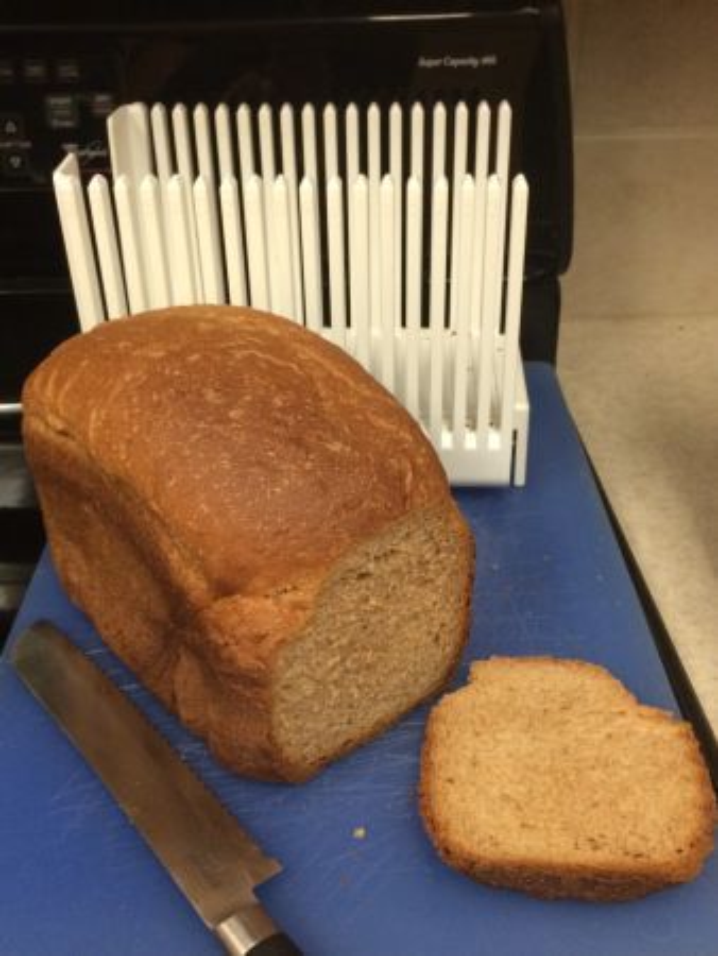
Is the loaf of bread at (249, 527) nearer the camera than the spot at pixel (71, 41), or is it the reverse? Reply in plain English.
Of the two, the loaf of bread at (249, 527) and the spot at pixel (71, 41), the one nearest the camera is the loaf of bread at (249, 527).
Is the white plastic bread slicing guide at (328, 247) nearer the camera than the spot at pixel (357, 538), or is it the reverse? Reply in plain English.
Of the two, the white plastic bread slicing guide at (328, 247) and the spot at pixel (357, 538), the one nearest the camera is the spot at pixel (357, 538).
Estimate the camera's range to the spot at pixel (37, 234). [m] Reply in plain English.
The spot at pixel (37, 234) is at a depth of 0.862 m.
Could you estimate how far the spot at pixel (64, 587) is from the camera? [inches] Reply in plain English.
In camera coordinates, the spot at pixel (64, 587) has a depth of 29.7 in.
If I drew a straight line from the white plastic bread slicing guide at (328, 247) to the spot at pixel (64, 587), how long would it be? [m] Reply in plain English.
Measured in 3D, the distance from the white plastic bread slicing guide at (328, 247) to the spot at pixel (64, 587) is 0.232 m.
